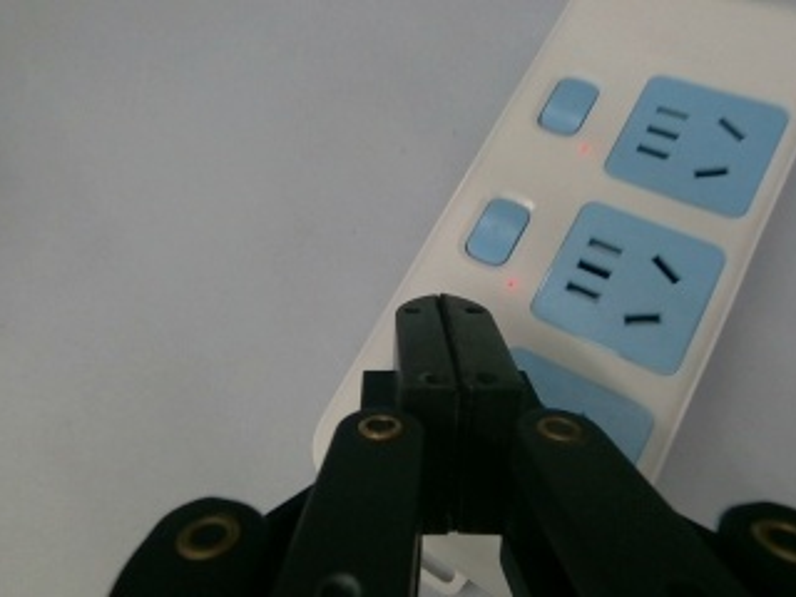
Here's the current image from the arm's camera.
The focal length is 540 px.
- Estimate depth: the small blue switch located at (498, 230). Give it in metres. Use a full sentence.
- In this image, the depth of the small blue switch located at (498, 230) is roughly 0.137 metres.
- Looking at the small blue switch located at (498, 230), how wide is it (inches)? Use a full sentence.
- The breadth of the small blue switch located at (498, 230) is about 0.4 inches.
